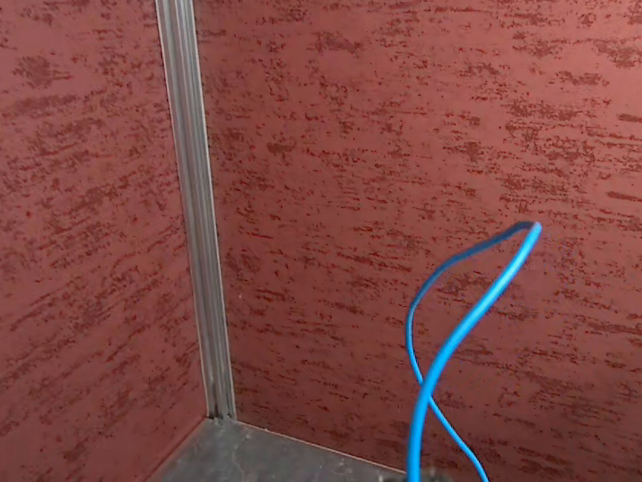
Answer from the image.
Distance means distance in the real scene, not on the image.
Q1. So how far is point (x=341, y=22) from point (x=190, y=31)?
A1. The estimated distance from point (x=190, y=31) to point (x=341, y=22) is 0.227 m.

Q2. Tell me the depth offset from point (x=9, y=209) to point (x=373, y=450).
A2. With point (x=9, y=209) set to zero depth, point (x=373, y=450) sits at 0.280 m.

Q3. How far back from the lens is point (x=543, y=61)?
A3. The camera sees point (x=543, y=61) at a depth of 0.574 m.

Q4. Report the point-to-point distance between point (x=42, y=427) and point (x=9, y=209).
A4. The vector from point (x=42, y=427) to point (x=9, y=209) has a length of 0.257 m.

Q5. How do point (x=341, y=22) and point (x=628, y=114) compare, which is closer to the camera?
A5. In this photo, of point (x=341, y=22) and point (x=628, y=114), the one closer to the camera is point (x=628, y=114).

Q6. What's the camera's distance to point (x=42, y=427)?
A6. Measured from the camera, point (x=42, y=427) is 0.727 m away.

